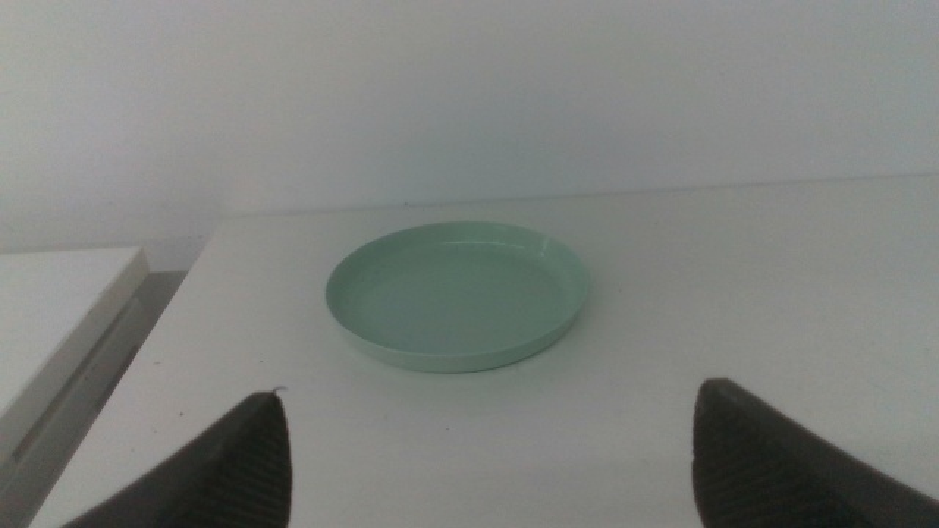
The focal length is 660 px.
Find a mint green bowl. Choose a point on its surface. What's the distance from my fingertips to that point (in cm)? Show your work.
Where the fingertips would meet: at (490, 437), depth: about 11.9 cm
Mint green bowl: at (458, 295), depth: about 48.2 cm
Ahead = object depth - fingertip depth = 48.2 - 11.9 = 36.3 cm
Right of the fingertips: about -1.1 cm
Down from the fingertips: about -0.8 cm
Straight-line distance = sqrt(ahead^2 + right^2 + down^2) = sqrt(36.3^2 + (-1.1)^2 + (-0.8)^2) = 36.3 cm
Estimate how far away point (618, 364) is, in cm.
40.7
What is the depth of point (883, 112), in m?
0.62
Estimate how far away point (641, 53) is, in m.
0.58
